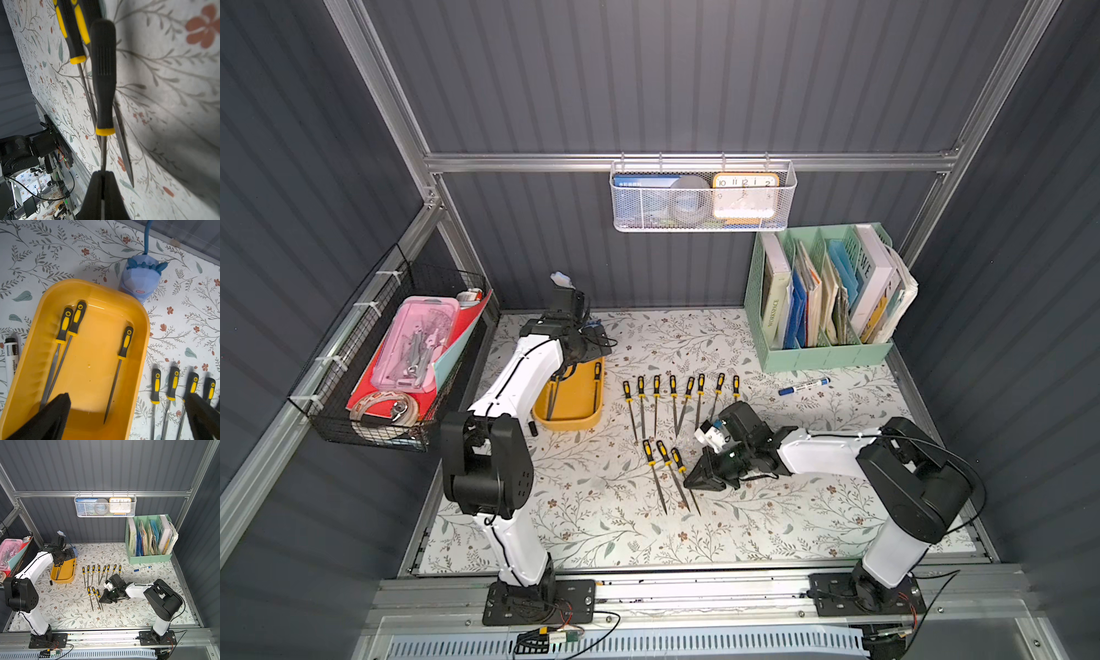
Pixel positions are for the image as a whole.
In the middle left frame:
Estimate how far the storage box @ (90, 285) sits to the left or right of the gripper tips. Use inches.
2.1 inches left

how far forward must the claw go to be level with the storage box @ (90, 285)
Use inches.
5.2 inches

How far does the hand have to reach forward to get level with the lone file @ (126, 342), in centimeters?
13.6 centimeters

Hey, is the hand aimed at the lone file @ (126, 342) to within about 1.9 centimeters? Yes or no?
no

